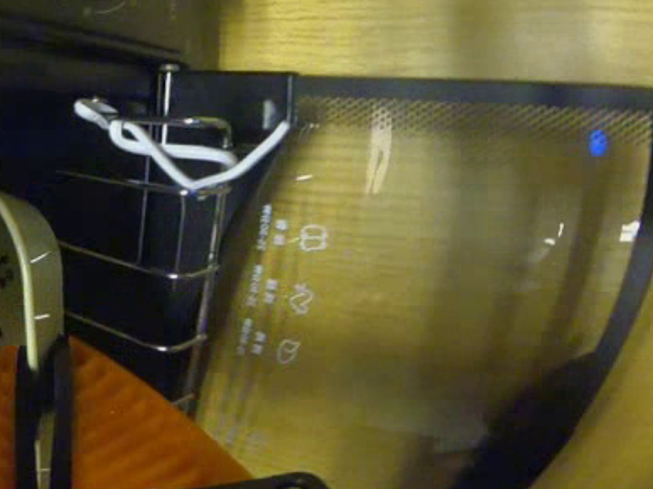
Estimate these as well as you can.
distance from camera to point (464, 78): 0.17 metres
Euclidean distance point (383, 277) to point (289, 280): 0.04 metres
point (383, 277) camera range: 0.19 metres
point (289, 280) distance from viewpoint: 0.20 metres
